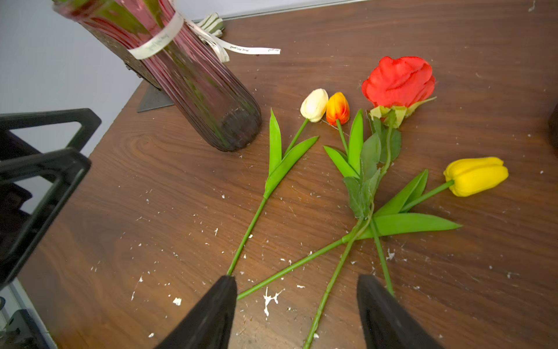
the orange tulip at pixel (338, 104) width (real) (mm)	32
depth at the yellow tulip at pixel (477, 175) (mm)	184
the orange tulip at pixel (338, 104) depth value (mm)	275
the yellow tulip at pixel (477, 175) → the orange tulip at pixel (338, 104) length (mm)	168
